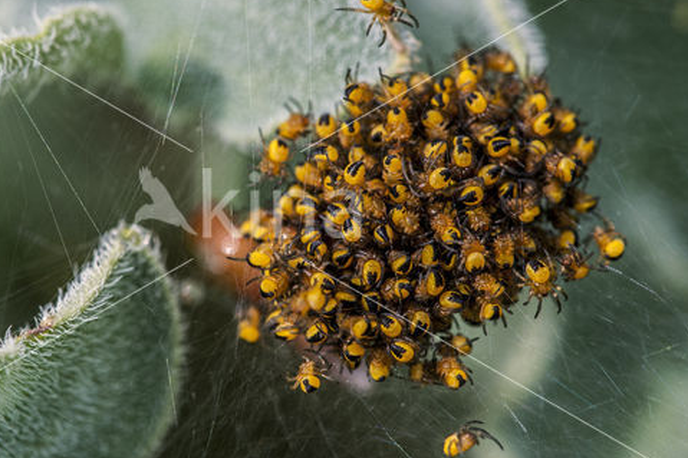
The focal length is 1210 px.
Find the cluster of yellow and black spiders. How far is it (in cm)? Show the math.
Position in the image: (420, 220)
Edge pixels: (239, 329), (578, 125)
Size in the image = √((578 - 239)² + (329 - 125)²) = 396 px
Actual size ≈ 1.8 cm
Depth = focal length × actual size / size in the image = 1210 × 1.8 / 396 = 5.5 cm
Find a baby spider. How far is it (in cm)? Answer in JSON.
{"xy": [382, 12], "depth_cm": 5.6}
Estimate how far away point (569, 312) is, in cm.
5.8
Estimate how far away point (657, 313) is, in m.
0.059
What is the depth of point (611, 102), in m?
0.065
